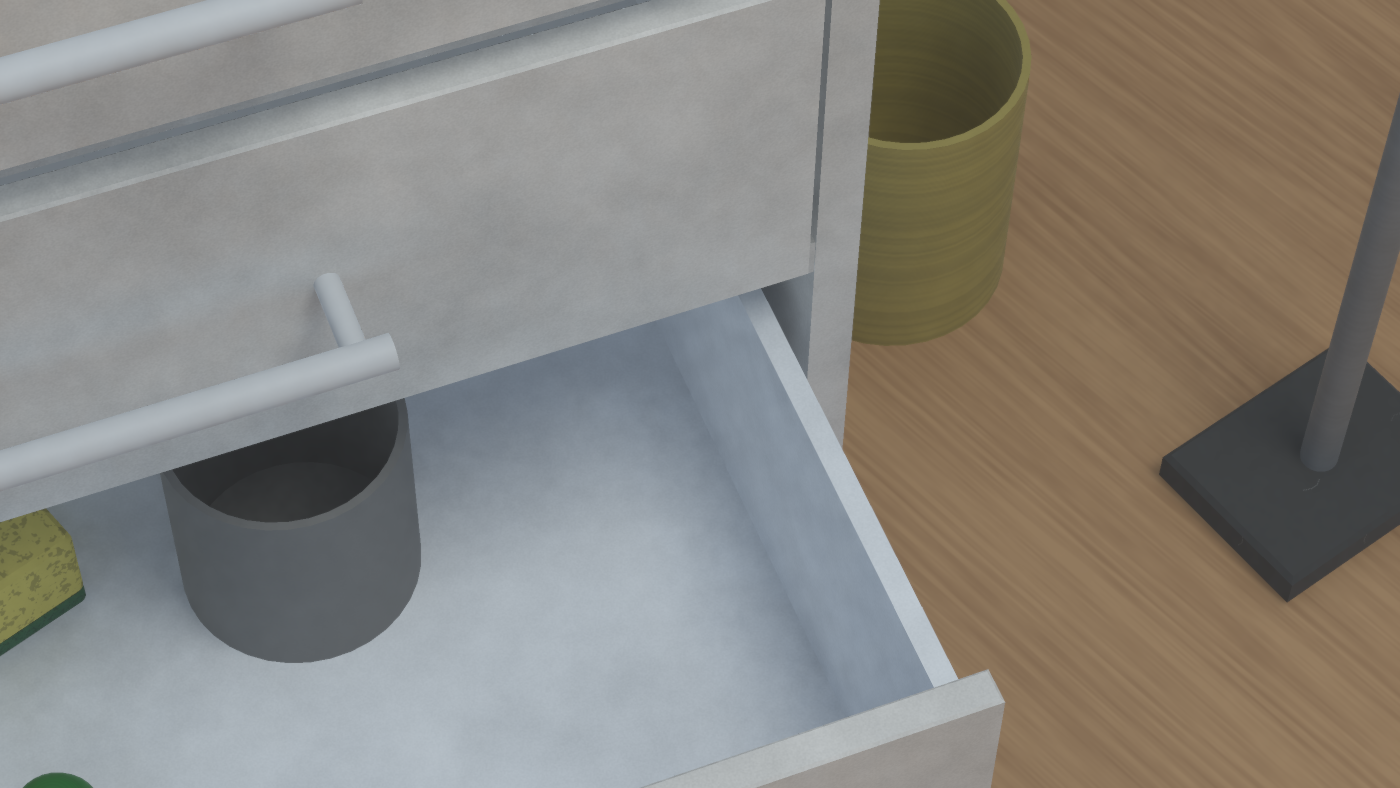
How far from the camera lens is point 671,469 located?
1.195 m

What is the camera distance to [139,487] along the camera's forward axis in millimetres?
1188

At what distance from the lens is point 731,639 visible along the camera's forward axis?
1.155 m

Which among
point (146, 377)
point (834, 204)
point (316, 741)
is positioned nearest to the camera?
point (146, 377)

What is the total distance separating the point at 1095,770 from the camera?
114.8 centimetres

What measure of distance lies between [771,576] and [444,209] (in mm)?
257

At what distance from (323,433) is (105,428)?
0.809ft

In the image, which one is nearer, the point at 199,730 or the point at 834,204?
the point at 834,204

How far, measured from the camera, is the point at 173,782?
1.120m

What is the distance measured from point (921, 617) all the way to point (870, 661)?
0.054 meters

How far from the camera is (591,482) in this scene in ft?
3.908

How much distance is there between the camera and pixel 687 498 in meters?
1.188

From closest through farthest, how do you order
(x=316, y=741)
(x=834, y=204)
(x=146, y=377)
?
(x=146, y=377) → (x=834, y=204) → (x=316, y=741)

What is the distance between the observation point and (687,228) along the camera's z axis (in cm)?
101.2

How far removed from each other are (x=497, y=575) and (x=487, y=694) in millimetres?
47

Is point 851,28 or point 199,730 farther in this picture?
point 199,730

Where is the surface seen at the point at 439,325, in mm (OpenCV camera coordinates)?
(-77, -20, 1003)

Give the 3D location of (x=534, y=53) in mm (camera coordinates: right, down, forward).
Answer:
(-45, -93, 929)

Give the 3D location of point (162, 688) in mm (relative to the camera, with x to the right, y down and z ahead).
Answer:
(-181, 99, 1141)

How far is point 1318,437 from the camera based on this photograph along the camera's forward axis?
3.892 ft

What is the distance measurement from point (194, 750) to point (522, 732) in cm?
10.9

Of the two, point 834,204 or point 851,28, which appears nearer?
point 851,28

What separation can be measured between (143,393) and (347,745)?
0.198m
